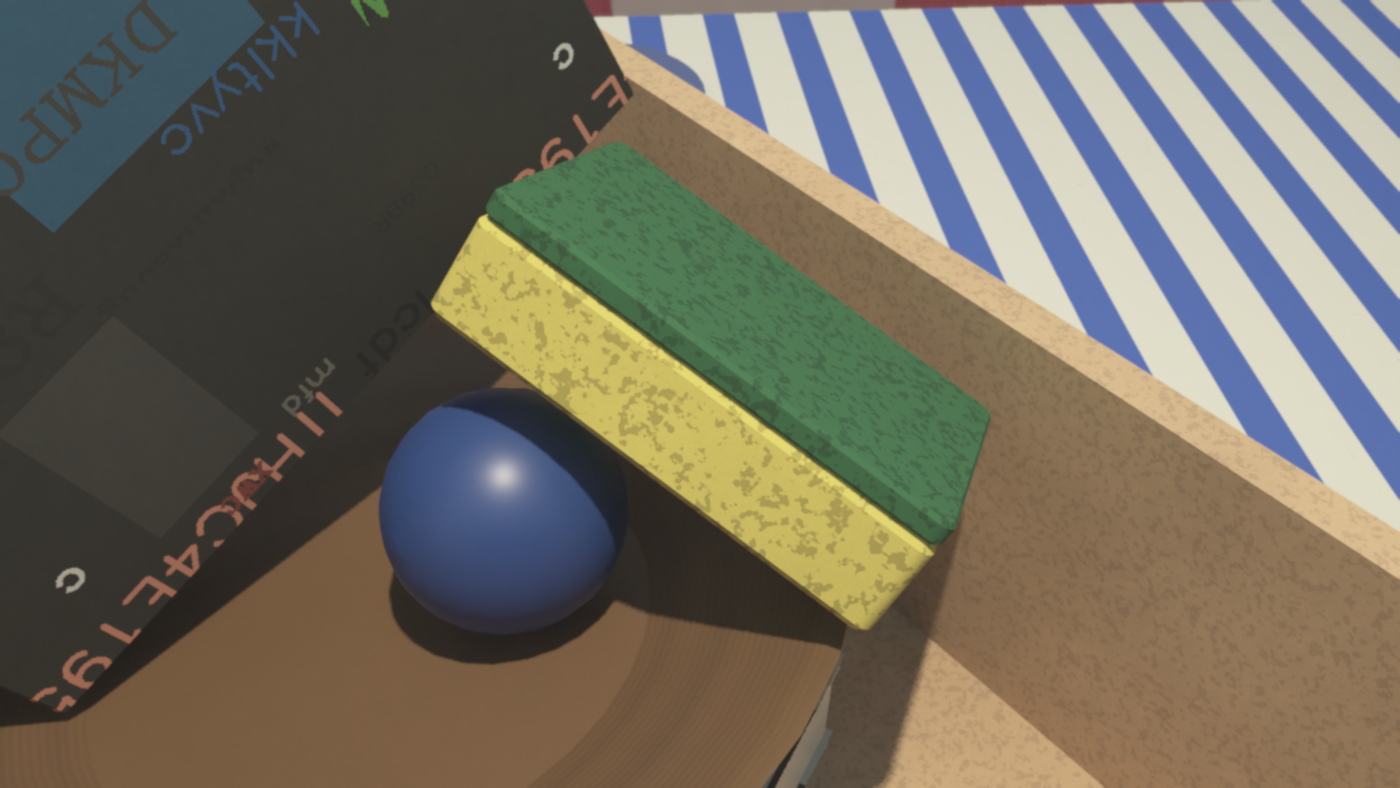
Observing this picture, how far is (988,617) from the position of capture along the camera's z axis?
37.6 centimetres

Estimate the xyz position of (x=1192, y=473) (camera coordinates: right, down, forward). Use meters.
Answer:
(0.105, 0.017, 0.298)

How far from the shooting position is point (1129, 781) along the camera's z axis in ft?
1.173

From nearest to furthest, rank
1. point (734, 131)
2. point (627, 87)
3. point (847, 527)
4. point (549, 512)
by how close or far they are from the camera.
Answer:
point (847, 527)
point (549, 512)
point (627, 87)
point (734, 131)

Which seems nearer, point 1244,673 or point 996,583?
point 1244,673

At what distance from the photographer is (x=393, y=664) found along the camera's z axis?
324 millimetres

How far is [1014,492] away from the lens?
0.346 m

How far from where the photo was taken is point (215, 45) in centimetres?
26.7

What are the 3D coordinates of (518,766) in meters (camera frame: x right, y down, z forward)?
(-0.038, 0.078, 0.294)

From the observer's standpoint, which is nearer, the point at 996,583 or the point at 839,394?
the point at 839,394

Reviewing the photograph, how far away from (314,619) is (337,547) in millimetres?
26

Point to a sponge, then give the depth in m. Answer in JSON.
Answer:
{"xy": [720, 374], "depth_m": 0.267}

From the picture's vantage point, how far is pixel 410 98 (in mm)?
306

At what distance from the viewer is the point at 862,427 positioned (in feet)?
0.909

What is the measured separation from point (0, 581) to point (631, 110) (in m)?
0.213

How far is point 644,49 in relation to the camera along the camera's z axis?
662 millimetres

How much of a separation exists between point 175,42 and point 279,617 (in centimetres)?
14.6

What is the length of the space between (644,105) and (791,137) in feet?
0.716
